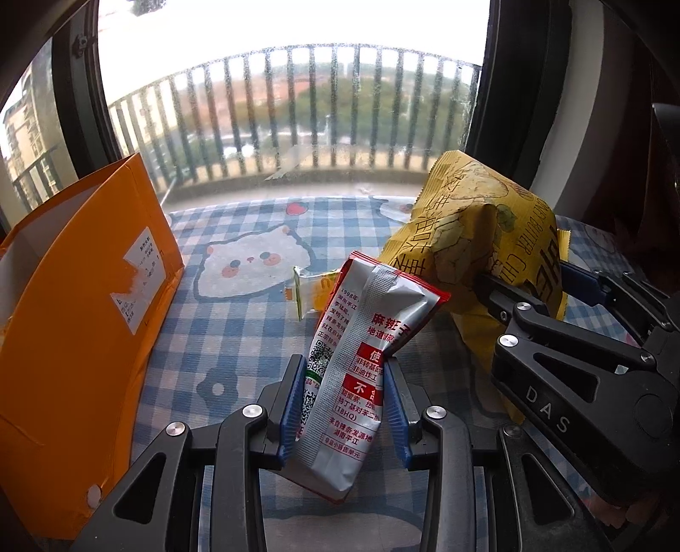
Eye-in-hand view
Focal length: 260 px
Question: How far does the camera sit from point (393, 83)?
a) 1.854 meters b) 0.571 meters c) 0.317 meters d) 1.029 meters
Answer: c) 0.317 meters

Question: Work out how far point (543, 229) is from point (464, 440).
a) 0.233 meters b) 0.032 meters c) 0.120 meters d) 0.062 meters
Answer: c) 0.120 meters

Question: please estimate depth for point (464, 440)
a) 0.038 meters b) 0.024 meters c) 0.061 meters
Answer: c) 0.061 meters

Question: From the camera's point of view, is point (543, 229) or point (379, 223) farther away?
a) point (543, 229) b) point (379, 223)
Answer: b) point (379, 223)

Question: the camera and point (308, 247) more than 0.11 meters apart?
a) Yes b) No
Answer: a) Yes

